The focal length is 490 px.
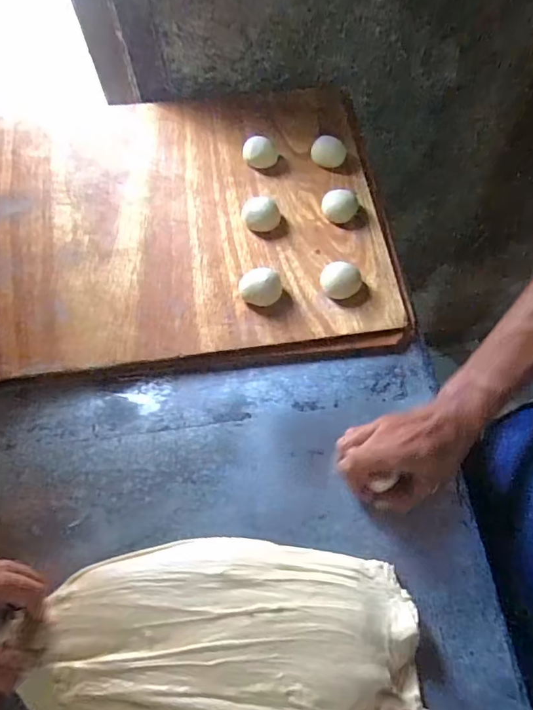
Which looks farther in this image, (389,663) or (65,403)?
(65,403)

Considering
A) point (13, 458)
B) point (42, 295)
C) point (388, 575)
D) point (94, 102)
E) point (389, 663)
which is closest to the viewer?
point (389, 663)

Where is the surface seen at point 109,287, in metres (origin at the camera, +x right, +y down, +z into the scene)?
(-0.174, -0.076, 0.577)

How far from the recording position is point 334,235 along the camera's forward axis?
59.4cm

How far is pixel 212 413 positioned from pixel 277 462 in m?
0.085

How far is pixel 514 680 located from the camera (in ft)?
1.253

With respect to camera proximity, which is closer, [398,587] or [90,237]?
[398,587]

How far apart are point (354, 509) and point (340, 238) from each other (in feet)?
1.034

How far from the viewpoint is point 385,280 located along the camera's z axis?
565mm

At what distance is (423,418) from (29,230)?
0.521 metres

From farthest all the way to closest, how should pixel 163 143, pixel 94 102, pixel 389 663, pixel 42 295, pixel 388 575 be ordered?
pixel 94 102 > pixel 163 143 > pixel 42 295 > pixel 388 575 > pixel 389 663

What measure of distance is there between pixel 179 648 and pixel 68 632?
0.093 meters

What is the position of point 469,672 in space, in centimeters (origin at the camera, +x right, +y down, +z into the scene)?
(16.9, 26.2, 39.1)

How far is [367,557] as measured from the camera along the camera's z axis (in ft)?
1.444

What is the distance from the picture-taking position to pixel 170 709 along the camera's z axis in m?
0.371

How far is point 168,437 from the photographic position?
0.500 m

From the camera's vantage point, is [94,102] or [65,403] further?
[94,102]

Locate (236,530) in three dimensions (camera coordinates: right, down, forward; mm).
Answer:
(-24, 163, 458)

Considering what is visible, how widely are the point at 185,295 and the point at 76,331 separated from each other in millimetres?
123

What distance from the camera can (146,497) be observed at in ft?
1.562

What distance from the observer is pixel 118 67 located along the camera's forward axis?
2.411 ft

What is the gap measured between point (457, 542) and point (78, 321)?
45.0 cm

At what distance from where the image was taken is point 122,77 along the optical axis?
74.7 centimetres
